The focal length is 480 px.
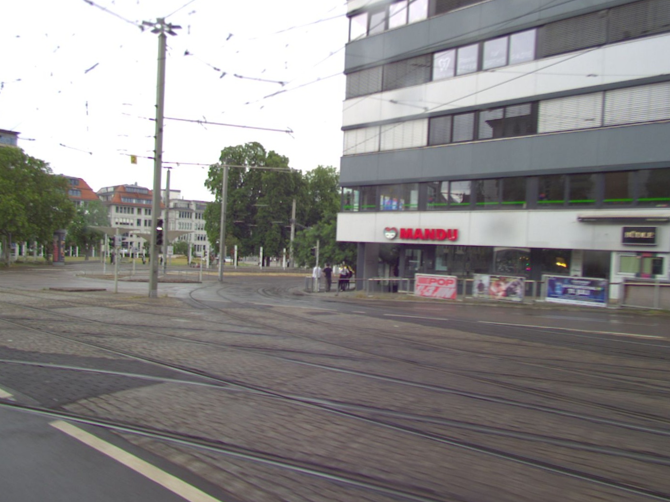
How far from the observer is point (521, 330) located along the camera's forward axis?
10.5 metres

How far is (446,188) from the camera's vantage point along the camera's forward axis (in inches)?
1042

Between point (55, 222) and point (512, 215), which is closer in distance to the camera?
point (512, 215)

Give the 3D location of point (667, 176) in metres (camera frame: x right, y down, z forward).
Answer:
(11.94, -2.60, 18.58)

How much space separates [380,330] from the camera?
10086 mm

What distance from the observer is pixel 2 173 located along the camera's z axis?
2225 inches

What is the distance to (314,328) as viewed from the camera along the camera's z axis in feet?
33.9

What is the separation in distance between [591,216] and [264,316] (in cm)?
1396

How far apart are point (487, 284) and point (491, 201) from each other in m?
4.84

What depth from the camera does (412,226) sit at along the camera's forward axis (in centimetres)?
2447

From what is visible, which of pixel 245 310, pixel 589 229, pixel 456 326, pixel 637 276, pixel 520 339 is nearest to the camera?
pixel 520 339

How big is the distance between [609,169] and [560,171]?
65.9 inches

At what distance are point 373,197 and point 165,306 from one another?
13.5m

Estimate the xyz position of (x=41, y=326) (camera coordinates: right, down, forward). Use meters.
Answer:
(-6.49, 1.62, 10.20)

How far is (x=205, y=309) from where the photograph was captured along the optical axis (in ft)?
47.9

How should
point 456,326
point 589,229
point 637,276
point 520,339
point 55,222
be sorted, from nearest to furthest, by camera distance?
point 520,339
point 456,326
point 637,276
point 589,229
point 55,222

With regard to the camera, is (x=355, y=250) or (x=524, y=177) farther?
(x=355, y=250)

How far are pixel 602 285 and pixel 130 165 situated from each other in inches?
706

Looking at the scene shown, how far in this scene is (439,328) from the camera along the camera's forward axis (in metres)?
10.4

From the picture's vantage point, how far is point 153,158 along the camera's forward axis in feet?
65.6

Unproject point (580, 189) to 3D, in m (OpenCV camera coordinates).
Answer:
(11.96, -2.95, 24.87)

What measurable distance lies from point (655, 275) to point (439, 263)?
10.3m

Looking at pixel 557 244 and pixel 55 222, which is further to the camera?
pixel 55 222
